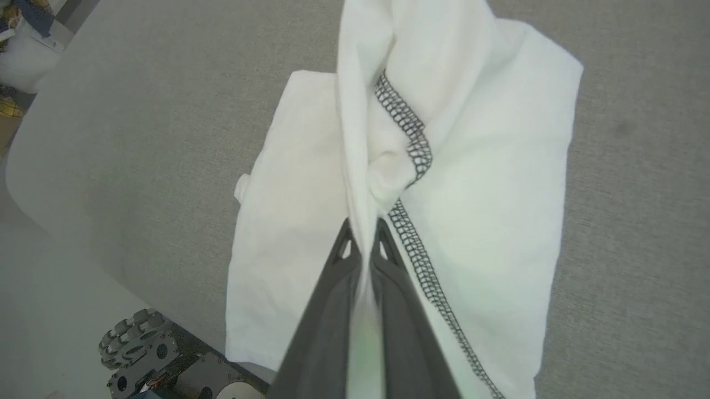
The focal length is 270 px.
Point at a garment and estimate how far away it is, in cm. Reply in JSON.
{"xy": [430, 82], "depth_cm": 11.8}
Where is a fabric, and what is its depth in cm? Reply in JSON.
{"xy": [136, 146], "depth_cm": 29.4}
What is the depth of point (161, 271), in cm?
24.8
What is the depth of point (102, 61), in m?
0.368
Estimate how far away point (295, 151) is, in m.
0.220
